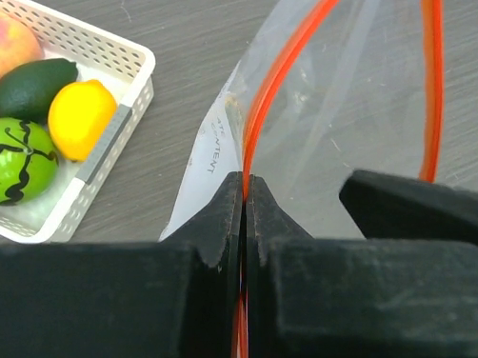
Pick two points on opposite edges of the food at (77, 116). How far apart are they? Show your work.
True size ≈ 8.0 cm
Endpoints: (57, 149), (100, 82)
Size in pixels = √((100 - 57)² + (149 - 82)²) = 80 px
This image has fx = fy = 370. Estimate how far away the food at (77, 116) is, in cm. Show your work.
Depth = focal length · true size / size in pixels = 370 · 8.0 / 80 = 37.0 cm
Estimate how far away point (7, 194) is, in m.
0.33
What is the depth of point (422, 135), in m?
0.47
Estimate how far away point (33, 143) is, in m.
0.34
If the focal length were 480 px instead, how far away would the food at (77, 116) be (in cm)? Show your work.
Depth = focal length · true size / size in pixels = 480 · 8.0 / 80 = 48.0 cm
